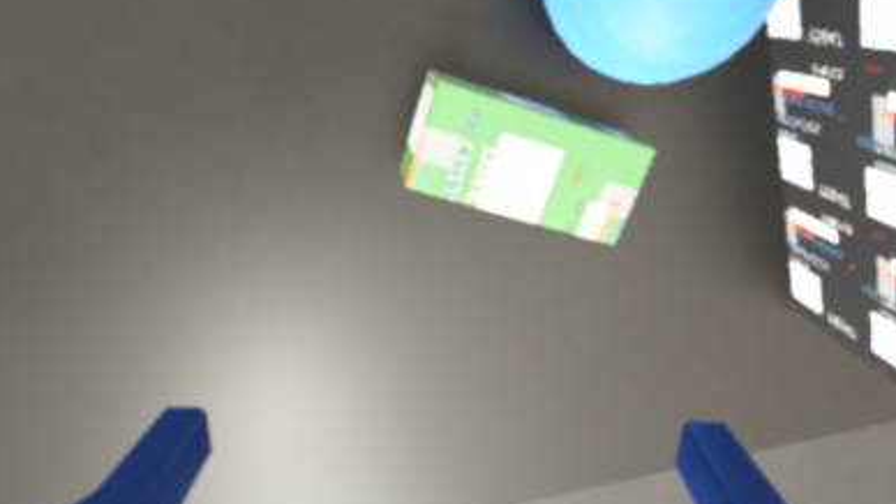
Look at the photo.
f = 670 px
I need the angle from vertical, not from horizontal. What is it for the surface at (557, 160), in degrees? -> 90
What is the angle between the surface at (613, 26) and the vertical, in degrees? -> 38
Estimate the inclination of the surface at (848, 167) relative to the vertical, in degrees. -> 0
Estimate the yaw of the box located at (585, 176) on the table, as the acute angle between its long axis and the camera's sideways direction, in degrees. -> 18
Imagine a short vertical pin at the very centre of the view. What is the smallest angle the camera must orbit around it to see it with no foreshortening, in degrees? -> 68
